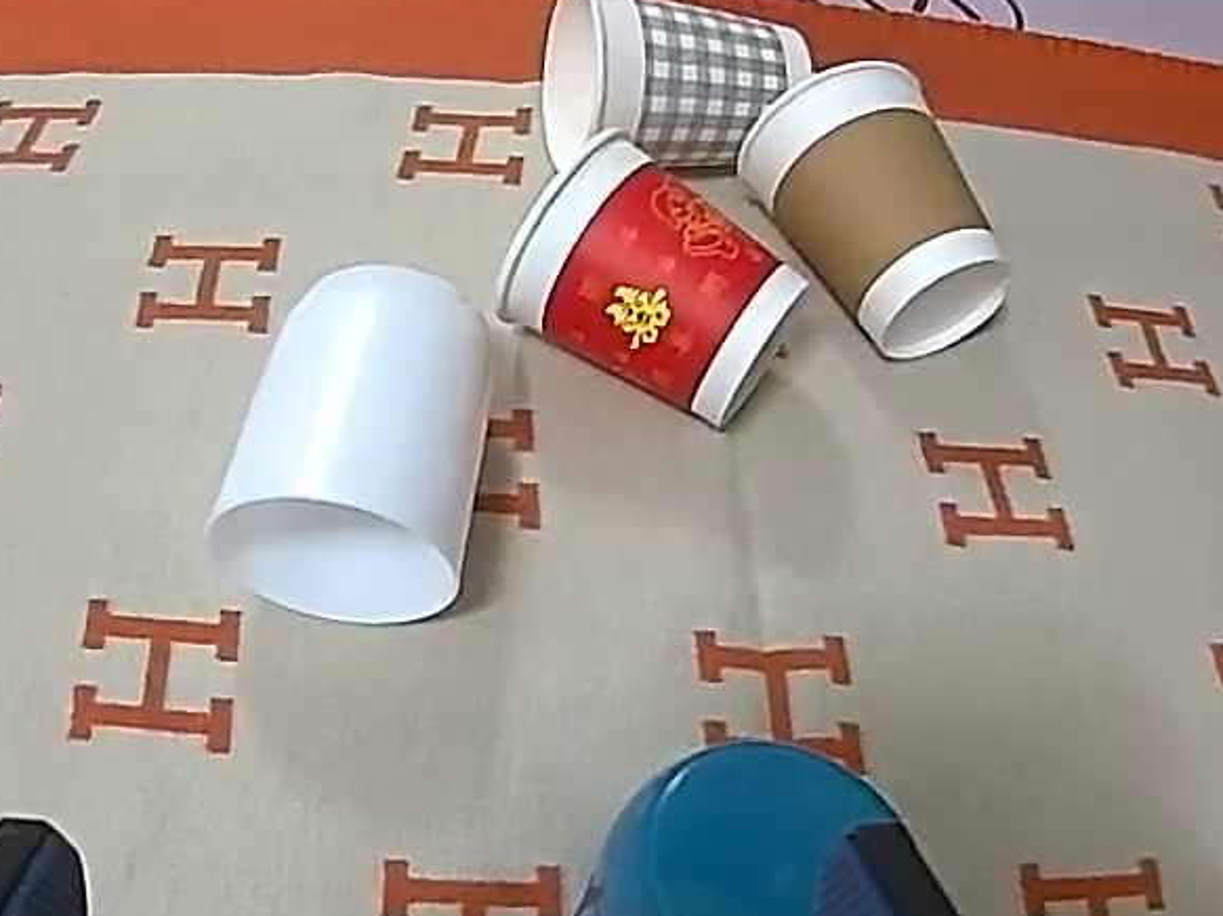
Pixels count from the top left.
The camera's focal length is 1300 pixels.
**To make the white cup at (343, 507)'s bounding box enclose the red paper cup at (623, 261) as well, do you extend it on the left or right side?
[1] right
[2] left**
1

**Claim one: the white cup at (343, 507) sits left of the brown paper cup at (858, 175). Claim two: the white cup at (343, 507) sits right of the brown paper cup at (858, 175). Which claim is true, the first claim or the second claim?
[1] the second claim
[2] the first claim**
2

**After turning the image 90 degrees clockwise, is the red paper cup at (623, 261) below or above the brown paper cup at (858, 175)?
[1] above
[2] below**
1

**Viewing this photo on a small screen that starts at the top and scrolls down, which of the white cup at (343, 507) or the red paper cup at (623, 261) comes into view last?
[1] the white cup
[2] the red paper cup**
1

